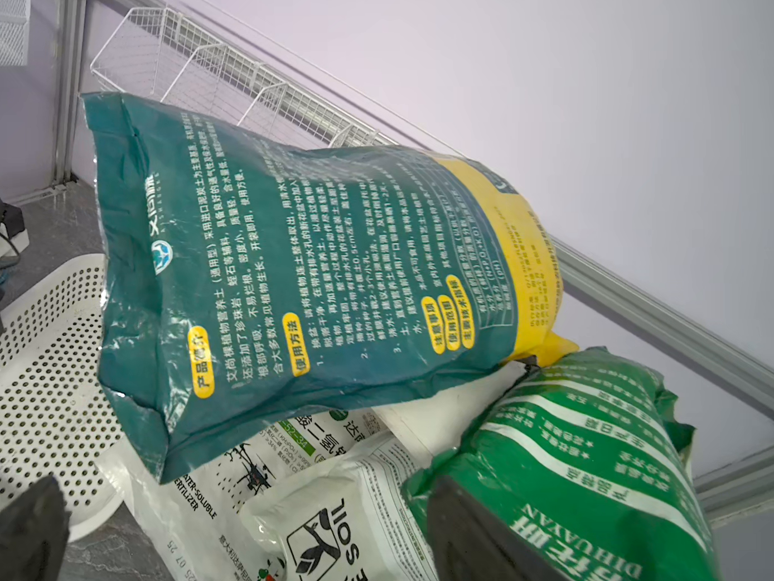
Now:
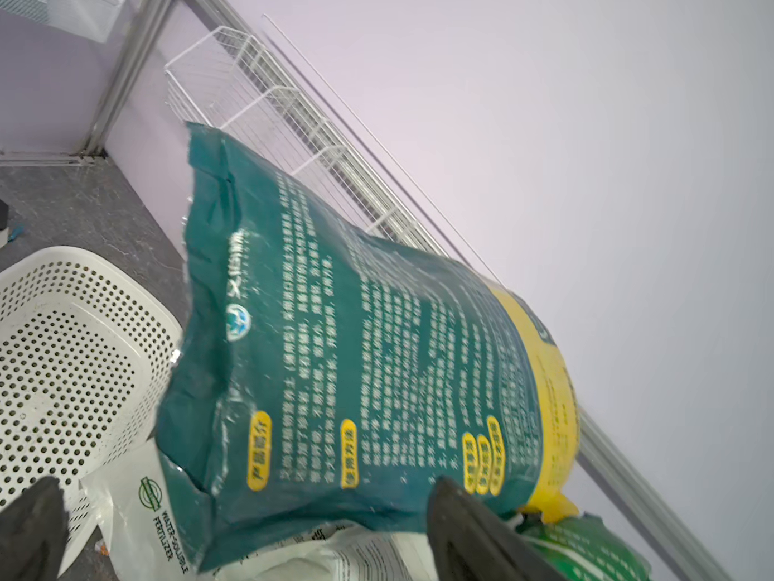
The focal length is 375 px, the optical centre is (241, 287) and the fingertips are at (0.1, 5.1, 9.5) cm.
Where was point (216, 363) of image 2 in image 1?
[150, 299]
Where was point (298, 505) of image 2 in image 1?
[256, 403]
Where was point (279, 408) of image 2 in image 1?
[213, 319]
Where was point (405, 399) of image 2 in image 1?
[349, 280]
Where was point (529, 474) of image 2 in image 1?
[505, 319]
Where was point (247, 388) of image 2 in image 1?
[180, 310]
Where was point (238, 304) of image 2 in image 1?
[159, 239]
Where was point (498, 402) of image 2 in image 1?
[455, 259]
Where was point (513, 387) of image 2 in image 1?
[469, 242]
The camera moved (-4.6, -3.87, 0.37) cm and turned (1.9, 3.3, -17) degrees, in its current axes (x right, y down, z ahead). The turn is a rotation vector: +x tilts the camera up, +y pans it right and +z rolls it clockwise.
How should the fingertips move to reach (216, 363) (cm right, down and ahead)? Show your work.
Match in image 1: (150, 299)
Lens distortion: small
Corrected for the turn = (150, 299) rotated by (-1.9, -3.3, 17) degrees = (126, 281)
Disparity in x = 126 - 216 = -90 px
Pixels from centre = 126 - 241 = -115 px
Depth = (focal length × move right - pixels from centre × move ahead) / disparity = (375 × (-4.6) - (-115) × 0.37) / (-90) = (-1725 - (-42.55)) / (-90) = -1682.45 / (-90) = 18.7 cm
Right of the camera ≈ -1.3 cm
Down from the camera ≈ 3.5 cm
From the fingertips = (right, down, depth) - fingertips = (-1.3, 3.5, 18.7) - (0.1, 5.1, 9.5) = (-1.4, -1.6, 9.2) cm
Between the fingers? no
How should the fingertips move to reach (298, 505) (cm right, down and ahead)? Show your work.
Match in image 1: (256, 403)
Lens distortion: small
Corrected for the turn = (256, 403) rotated by (-1.9, -3.3, 17) degrees = (198, 413)
Disparity in x = 198 - 298 = -100 px
Pixels from centre = 198 - 241 = -43 px
Depth = (focal length × move right - pixels from centre × move ahead) / disparity = (375 × (-4.6) - (-43) × 0.37) / (-100) = (-1725 - (-15.91)) / (-100) = -1709.09 / (-100) = 17.1 cm
Right of the camera ≈ 2.5 cm
Down from the camera ≈ 9.4 cm
From the fingertips = (right, down, depth) - fingertips = (2.5, 9.4, 17.1) - (0.1, 5.1, 9.5) = (2.4, 4.3, 7.6) cm
Between the fingers? no
